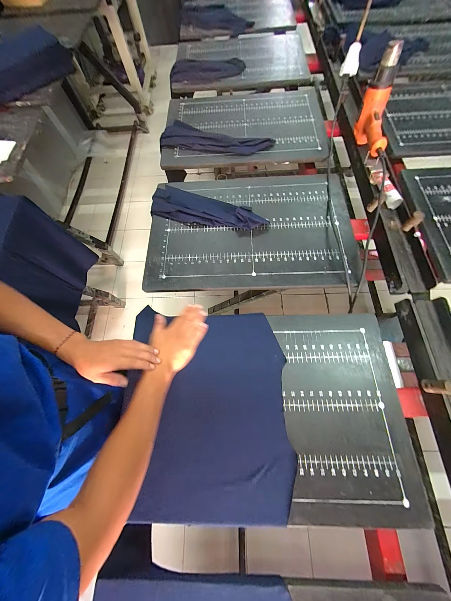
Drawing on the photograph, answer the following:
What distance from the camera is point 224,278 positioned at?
1.830 ft

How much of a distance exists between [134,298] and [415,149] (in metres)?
1.700

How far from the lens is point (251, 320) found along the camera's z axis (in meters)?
0.494

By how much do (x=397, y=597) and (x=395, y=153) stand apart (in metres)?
1.120

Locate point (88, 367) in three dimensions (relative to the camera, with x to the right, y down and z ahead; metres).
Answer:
(-0.267, 0.130, 0.397)

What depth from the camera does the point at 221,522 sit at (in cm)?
37.5

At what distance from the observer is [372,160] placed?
643mm

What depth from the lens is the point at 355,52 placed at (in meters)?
0.635

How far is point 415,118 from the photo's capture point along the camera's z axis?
0.744 meters

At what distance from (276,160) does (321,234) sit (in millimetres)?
353

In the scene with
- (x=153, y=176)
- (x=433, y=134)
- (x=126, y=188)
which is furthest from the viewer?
(x=153, y=176)

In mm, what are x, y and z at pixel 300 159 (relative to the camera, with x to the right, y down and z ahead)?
(264, -492, 713)

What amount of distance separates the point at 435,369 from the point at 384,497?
0.284 m

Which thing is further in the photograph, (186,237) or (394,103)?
(394,103)

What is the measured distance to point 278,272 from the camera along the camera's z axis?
21.84 inches

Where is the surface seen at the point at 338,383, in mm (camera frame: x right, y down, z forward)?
(247, 183, 448)

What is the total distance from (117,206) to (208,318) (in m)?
1.999

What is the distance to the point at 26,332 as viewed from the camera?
1.199 feet

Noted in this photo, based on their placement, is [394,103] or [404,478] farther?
[394,103]

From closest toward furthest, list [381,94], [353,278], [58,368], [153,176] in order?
[58,368] < [353,278] < [381,94] < [153,176]

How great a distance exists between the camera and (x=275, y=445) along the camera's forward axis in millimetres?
419

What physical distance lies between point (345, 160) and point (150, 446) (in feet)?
8.417

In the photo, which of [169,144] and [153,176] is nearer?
[169,144]
